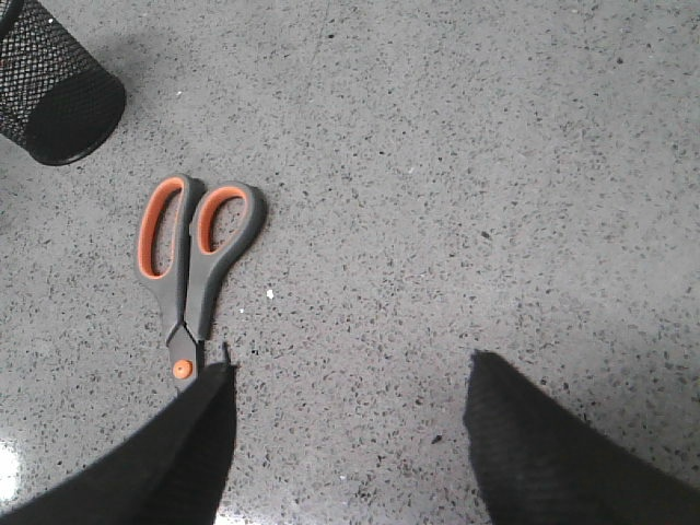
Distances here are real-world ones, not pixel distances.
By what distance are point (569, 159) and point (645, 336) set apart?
9.4 cm

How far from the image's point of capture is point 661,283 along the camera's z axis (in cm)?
23.6

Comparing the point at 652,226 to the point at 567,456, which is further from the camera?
the point at 652,226

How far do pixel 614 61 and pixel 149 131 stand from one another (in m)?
0.287

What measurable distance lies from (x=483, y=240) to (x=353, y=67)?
0.145 metres

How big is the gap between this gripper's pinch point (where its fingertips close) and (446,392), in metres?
0.136

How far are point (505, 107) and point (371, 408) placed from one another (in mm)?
175

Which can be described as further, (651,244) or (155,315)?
(155,315)

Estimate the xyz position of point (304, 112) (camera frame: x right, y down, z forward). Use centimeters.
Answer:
(-3.1, -8.6, 33.3)

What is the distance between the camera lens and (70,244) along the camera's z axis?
0.342 meters

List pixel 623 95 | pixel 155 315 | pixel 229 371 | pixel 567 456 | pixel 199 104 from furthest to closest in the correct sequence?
pixel 199 104, pixel 155 315, pixel 623 95, pixel 229 371, pixel 567 456

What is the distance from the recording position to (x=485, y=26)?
32.1 centimetres

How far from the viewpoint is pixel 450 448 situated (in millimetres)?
233

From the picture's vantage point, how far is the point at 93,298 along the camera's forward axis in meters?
0.319

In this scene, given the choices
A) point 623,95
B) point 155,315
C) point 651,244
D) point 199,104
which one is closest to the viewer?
point 651,244

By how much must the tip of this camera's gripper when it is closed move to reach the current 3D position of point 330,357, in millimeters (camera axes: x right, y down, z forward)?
(-12, 21, 147)

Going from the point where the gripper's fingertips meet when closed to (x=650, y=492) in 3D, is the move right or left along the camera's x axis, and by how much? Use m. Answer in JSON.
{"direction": "right", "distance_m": 0.035}

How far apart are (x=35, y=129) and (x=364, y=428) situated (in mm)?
292

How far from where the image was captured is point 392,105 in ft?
1.037

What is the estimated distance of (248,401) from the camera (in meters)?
0.267

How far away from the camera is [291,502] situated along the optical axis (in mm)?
243

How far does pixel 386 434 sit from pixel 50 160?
0.969ft

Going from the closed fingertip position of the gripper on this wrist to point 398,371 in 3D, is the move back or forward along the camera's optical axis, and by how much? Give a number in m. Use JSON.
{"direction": "forward", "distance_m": 0.136}

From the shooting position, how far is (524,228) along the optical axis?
0.264 meters

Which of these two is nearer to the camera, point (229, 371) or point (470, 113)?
point (229, 371)

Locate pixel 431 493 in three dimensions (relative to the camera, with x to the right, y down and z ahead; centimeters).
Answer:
(3.3, 10.3, 22.9)

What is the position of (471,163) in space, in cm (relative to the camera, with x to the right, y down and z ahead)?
(6.3, -4.7, 28.6)
